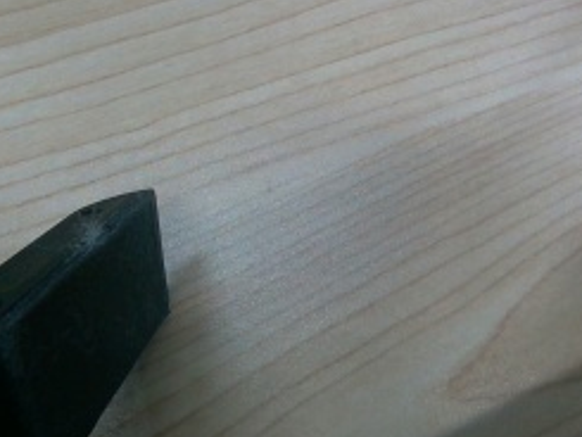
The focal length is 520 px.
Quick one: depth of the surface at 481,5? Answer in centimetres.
12.1 cm
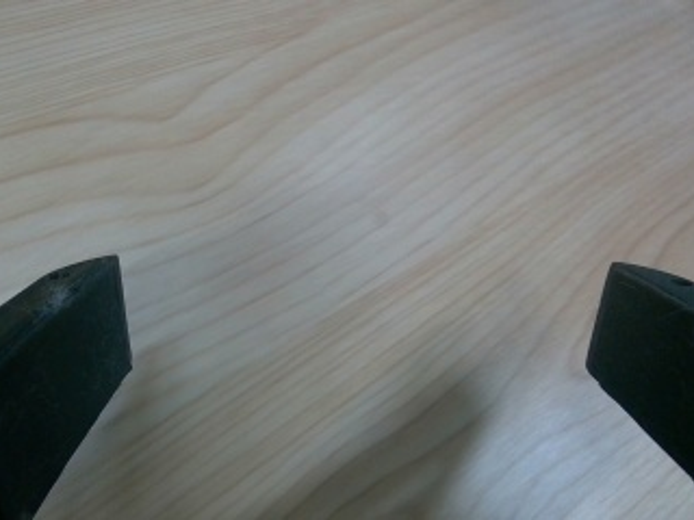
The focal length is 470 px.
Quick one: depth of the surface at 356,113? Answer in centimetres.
14.6 cm
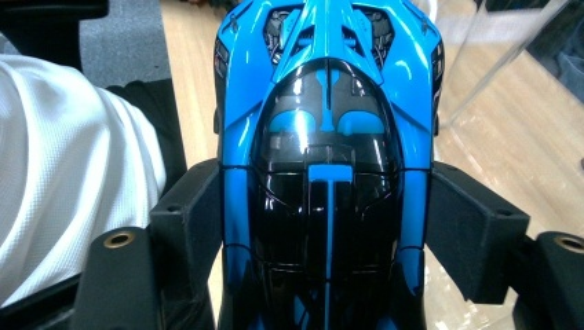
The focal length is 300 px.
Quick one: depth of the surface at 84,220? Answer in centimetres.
25.3 cm
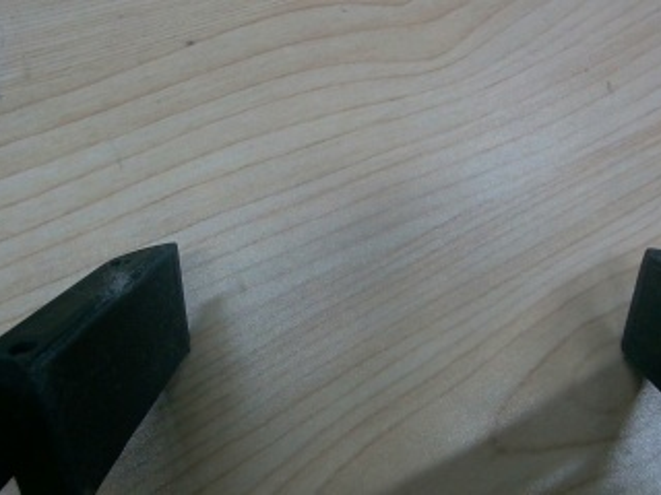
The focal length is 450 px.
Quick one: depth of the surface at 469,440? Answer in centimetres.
8.6 cm
